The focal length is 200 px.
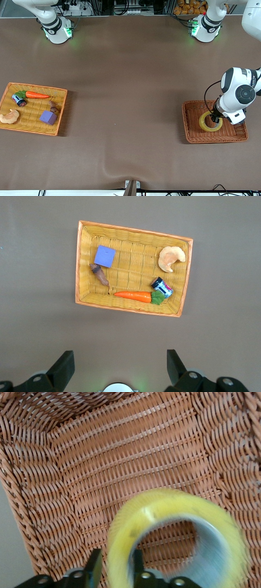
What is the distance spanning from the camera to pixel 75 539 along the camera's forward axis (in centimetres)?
23.6

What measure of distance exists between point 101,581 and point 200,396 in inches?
9.63

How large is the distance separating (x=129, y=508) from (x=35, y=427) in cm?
15.0

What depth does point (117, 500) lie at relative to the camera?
236 millimetres

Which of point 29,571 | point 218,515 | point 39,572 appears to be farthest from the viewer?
point 29,571

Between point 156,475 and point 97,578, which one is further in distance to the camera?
point 156,475

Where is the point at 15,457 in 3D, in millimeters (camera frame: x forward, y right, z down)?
(200, -119, -34)

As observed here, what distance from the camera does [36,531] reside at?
7.79 inches

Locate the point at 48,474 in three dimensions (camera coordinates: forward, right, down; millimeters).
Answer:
(228, -96, -18)

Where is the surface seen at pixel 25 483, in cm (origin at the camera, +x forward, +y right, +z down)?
(20.3, -11.0, -0.6)

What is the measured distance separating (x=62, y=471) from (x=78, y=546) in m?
0.09

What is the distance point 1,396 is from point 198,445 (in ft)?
0.68

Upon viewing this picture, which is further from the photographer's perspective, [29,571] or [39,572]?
[29,571]

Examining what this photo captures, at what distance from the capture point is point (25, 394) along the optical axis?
19.0 centimetres

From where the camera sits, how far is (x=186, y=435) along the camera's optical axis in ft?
0.73

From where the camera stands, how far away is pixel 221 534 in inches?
5.64

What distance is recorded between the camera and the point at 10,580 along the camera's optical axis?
260 millimetres

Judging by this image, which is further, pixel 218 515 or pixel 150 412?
pixel 150 412

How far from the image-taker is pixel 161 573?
0.755ft

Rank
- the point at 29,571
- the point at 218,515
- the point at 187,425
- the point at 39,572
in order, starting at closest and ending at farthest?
the point at 218,515, the point at 39,572, the point at 187,425, the point at 29,571

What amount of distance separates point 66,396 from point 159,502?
0.509 ft

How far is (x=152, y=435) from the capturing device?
0.23 m

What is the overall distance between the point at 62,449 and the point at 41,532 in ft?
0.33
